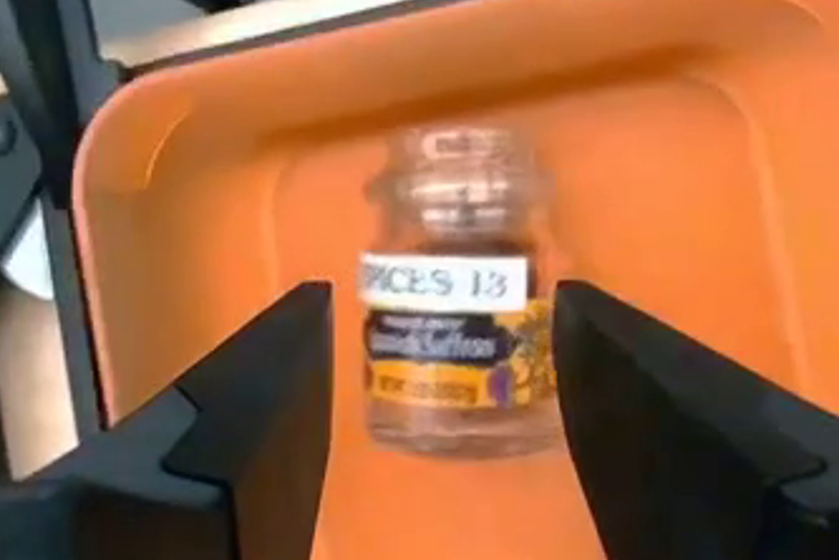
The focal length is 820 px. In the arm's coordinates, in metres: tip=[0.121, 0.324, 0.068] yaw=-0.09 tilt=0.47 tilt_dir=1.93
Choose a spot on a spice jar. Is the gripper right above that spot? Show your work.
Spice jar: pixel (452, 278)
Where the gripper would land: (459, 313)
Gap right in the picture ≈ -0.002 m
Gap up in the picture ≈ 0.006 m
Picture right, in the arm's axes = (cos(yaw), sin(yaw)) = (cos(-0.09), sin(-0.09)) = (0.996, -0.090)
Picture up, in the arm's axes = (-sin(yaw), cos(yaw)) = (0.090, 0.996)
Move = gap right * picture right + gap up * picture up = -0.002 * (0.996, -0.090) + 0.006 * (0.090, 0.996) = (-0.001, 0.006) m
New position = tip + move = (0.121, 0.324) + (-0.001, 0.006) = (0.120, 0.330) m
Distance to move = sqrt((-0.001)^2 + 0.006^2) = 0.006 m
Lined up (within 0.02 m)? 0.006 < 0.02, so yes
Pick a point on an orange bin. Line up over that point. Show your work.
Orange bin: pixel (704, 69)
Where the gripper would land: (459, 313)
Gap right in the picture ≈ 0.047 m
Gap up in the picture ≈ 0.047 m
Picture right, in the arm's axes = (cos(yaw), sin(yaw)) = (cos(-0.09), sin(-0.09)) = (0.996, -0.090)
Picture up, in the arm's axes = (-sin(yaw), cos(yaw)) = (0.090, 0.996)
Move = gap right * picture right + gap up * picture up = 0.047 * (0.996, -0.090) + 0.047 * (0.090, 0.996) = (0.051, 0.043) m
New position = tip + move = (0.121, 0.324) + (0.051, 0.043) = (0.172, 0.367) m
Distance to move = sqrt(0.051^2 + 0.043^2) = 0.067 m
Lined up before moving (within 0.02 m)? 0.067 >= 0.02, so no
